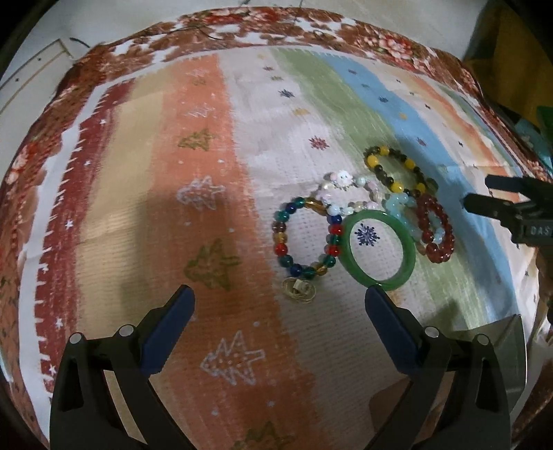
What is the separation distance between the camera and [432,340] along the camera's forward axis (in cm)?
5.6

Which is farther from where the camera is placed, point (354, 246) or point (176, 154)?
point (176, 154)

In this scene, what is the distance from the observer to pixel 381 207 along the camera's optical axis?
0.194m

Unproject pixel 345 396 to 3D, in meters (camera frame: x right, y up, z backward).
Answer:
(0.047, -0.121, -0.112)

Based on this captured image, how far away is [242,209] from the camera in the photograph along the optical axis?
175mm

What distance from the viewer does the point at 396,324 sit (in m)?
0.073

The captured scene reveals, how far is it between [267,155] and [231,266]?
0.383 feet

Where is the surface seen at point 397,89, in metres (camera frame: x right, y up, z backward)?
(0.272, 0.322, -0.356)

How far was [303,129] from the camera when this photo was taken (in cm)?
23.3

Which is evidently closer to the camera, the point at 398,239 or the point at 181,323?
the point at 181,323

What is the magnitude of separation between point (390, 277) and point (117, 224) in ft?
0.819

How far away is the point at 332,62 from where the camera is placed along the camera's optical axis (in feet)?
1.203

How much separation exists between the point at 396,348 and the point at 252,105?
289mm

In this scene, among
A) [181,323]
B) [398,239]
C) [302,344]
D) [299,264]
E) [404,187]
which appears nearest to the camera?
[181,323]

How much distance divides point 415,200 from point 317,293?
0.155 metres

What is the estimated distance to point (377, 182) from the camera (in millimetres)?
209

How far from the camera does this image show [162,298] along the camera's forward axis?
0.440 feet
